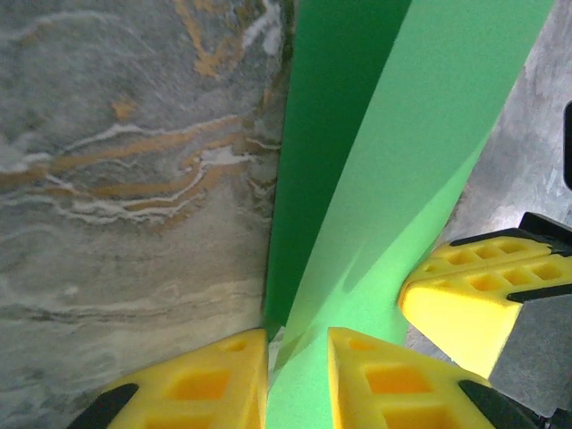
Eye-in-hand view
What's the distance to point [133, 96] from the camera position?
Point [133, 96] sits about 49 mm away.

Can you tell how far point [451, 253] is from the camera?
That's 156 mm.

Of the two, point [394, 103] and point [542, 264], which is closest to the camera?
Point [394, 103].

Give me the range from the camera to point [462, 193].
It's roughly 159 mm from the lens.

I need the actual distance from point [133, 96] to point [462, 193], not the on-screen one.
The distance is about 149 mm.

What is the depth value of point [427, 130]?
It's about 97 mm away.

